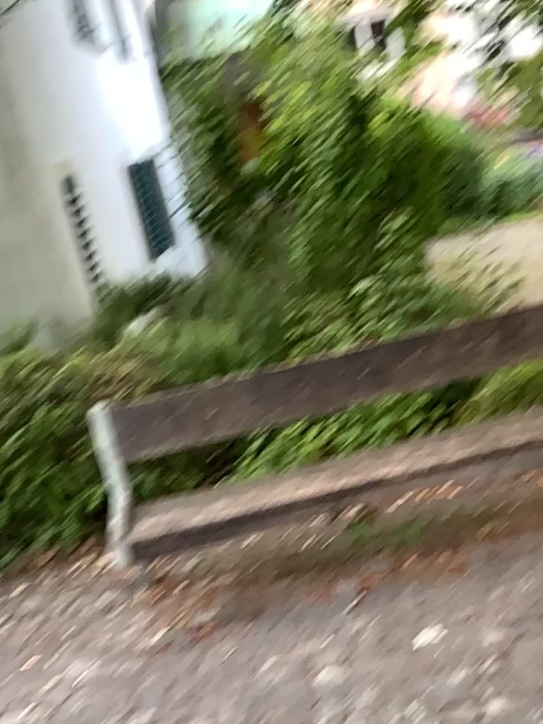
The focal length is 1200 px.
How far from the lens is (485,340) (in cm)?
460

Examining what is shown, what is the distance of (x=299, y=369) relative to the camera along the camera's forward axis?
4493 mm

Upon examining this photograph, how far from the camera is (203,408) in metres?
4.42

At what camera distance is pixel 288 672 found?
3.51m

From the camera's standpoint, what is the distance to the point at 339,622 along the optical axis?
381 cm

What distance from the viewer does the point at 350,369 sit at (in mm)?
4507

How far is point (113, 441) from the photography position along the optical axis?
435 centimetres

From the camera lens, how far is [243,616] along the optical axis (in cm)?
405

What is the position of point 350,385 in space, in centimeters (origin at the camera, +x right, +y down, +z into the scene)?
(29, 9, 445)

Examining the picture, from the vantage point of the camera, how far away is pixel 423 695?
3164mm

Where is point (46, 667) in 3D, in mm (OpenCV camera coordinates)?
(-752, 1018, 3965)

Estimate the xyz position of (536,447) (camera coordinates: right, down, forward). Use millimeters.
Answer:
(919, 297, 4132)
